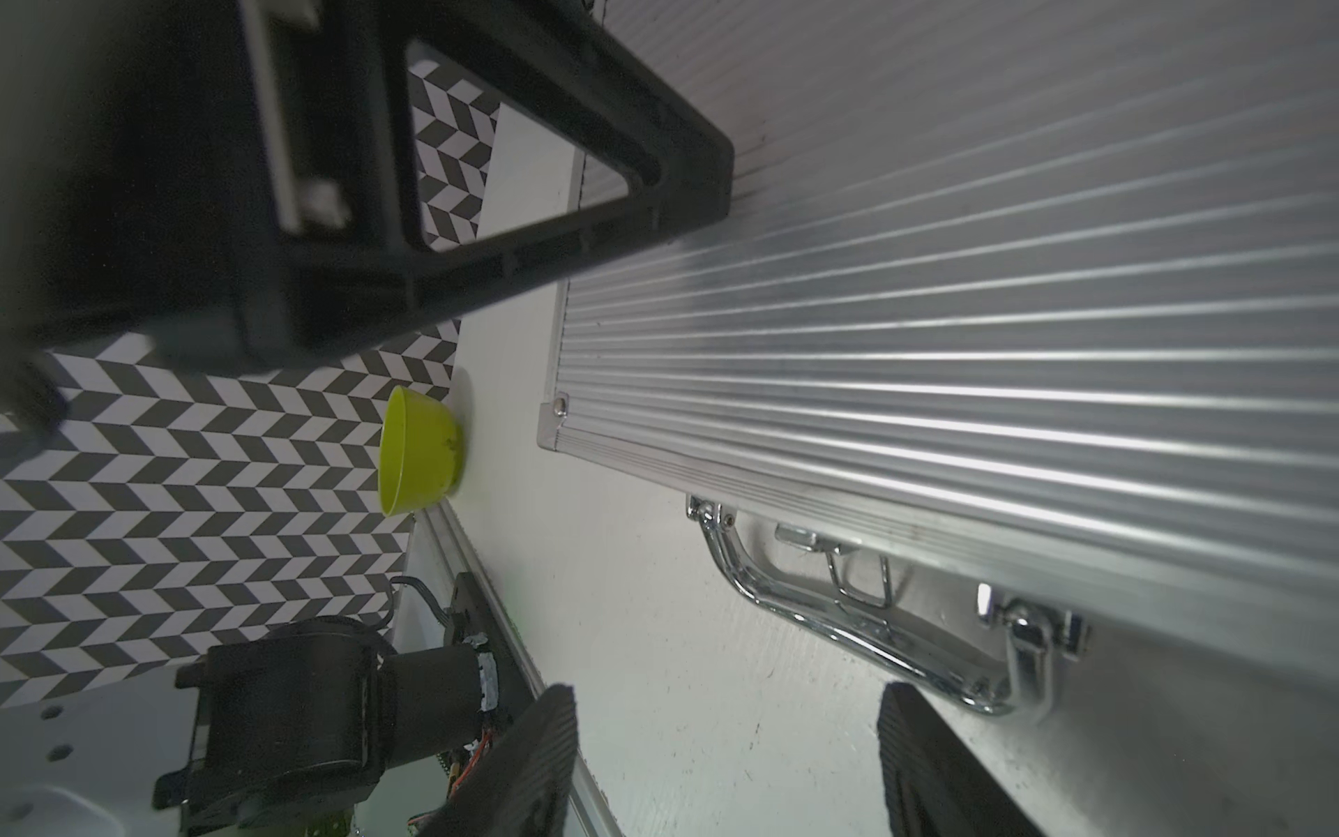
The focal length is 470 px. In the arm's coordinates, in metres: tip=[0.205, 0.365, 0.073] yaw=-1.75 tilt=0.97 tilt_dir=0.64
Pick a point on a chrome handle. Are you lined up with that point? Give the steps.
Chrome handle: at (913, 649)
Spot straight below the gripper: (858, 641)
Gap right in the picture ≈ 0.016 m
Gap up in the picture ≈ 0.001 m
Picture right, in the arm's axes = (cos(yaw), sin(yaw)) = (cos(-1.75), sin(-1.75)) = (-0.178, -0.984)
Picture up, in the arm's axes = (-sin(yaw), cos(yaw)) = (0.984, -0.178)
Move = gap right × picture right + gap up × picture up = 0.016 × (-0.178, -0.984) + 0.001 × (0.984, -0.178) = (-0.002, -0.016) m
Goal = tip + move = (0.205, 0.365) + (-0.002, -0.016) = (0.203, 0.349) m
Distance to move = √((-0.002)² + (-0.016)²) = 0.016 m
Lined up (within 0.02 m)? 0.016 < 0.02, so yes
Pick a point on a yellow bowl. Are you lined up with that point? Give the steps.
Yellow bowl: at (420, 431)
Spot straight below the gripper: (858, 641)
Gap right in the picture ≈ -0.369 m
Gap up in the picture ≈ 0.090 m
Picture right, in the arm's axes = (cos(yaw), sin(yaw)) = (cos(-1.75), sin(-1.75)) = (-0.178, -0.984)
Picture up, in the arm's axes = (-sin(yaw), cos(yaw)) = (0.984, -0.178)
Move = gap right × picture right + gap up × picture up = -0.369 × (-0.178, -0.984) + 0.090 × (0.984, -0.178) = (0.154, 0.347) m
Goal = tip + move = (0.205, 0.365) + (0.154, 0.347) = (0.359, 0.712) m
Distance to move = √(0.154² + 0.347²) = 0.380 m
Lined up (within 0.02 m)? 0.380 ≥ 0.02, so no
